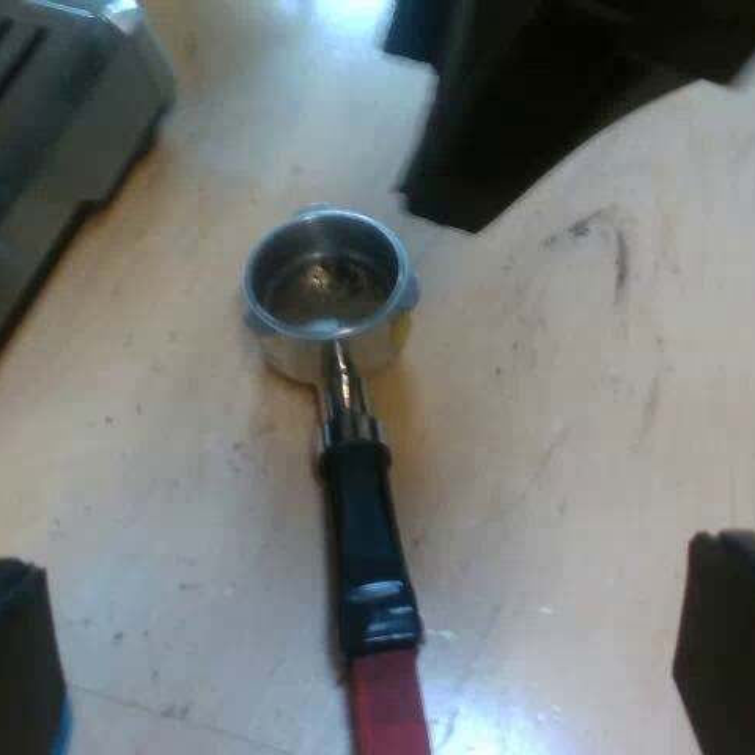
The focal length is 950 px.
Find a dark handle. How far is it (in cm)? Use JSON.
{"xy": [378, 609], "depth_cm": 29.7}
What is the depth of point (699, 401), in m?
0.355
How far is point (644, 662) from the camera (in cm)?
31.0
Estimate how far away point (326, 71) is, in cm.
43.9
